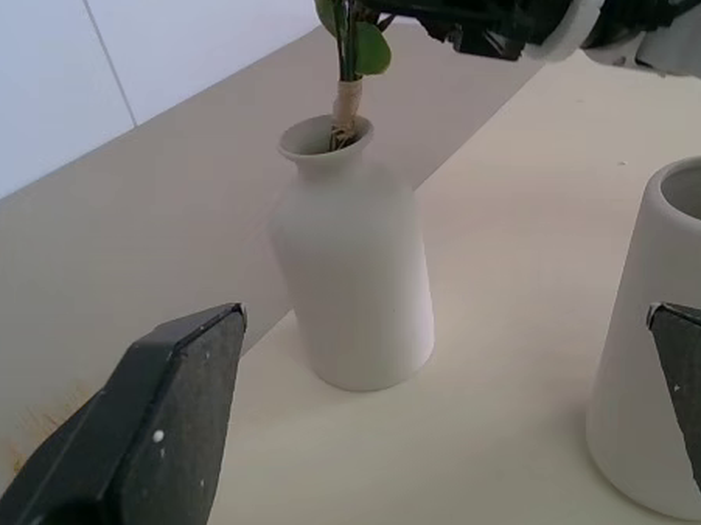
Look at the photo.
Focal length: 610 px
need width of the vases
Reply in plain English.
About 7.6 centimetres across.
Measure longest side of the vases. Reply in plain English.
I'd guess 15.4 centimetres.
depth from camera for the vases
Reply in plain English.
30.7 centimetres, roughly.
